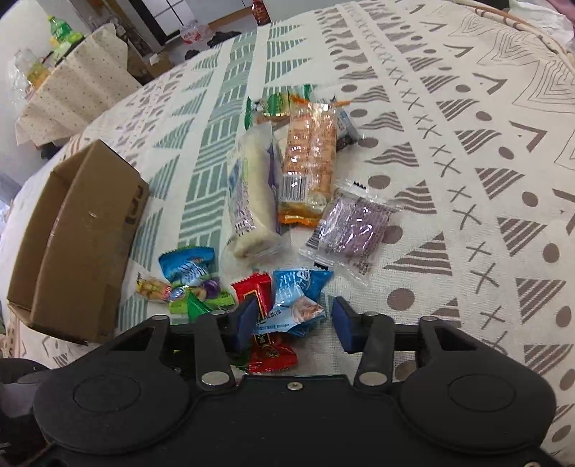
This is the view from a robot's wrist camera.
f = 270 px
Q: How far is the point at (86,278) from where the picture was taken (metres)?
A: 0.188 metres
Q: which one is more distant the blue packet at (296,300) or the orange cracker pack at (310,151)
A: The orange cracker pack
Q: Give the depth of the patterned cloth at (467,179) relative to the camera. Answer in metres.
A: 0.168 metres
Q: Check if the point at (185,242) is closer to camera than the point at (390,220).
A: No
